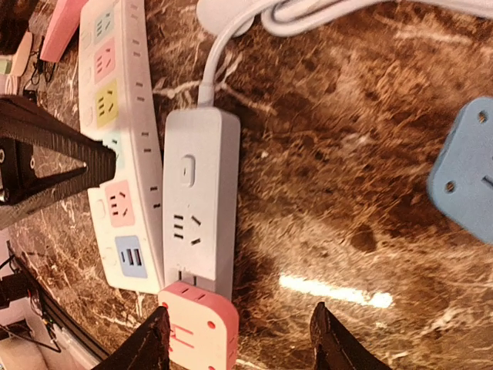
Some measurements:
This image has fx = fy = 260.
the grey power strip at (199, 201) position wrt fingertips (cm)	left 2.4, up 1.2, forward 7.3
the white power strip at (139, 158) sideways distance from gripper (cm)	left 7.3
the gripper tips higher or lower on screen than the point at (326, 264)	lower
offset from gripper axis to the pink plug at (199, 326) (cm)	left 2.5, down 5.2
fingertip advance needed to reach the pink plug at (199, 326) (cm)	3.1
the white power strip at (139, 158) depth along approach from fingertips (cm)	10.8
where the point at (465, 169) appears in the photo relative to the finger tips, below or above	above
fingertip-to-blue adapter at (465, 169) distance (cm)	12.4
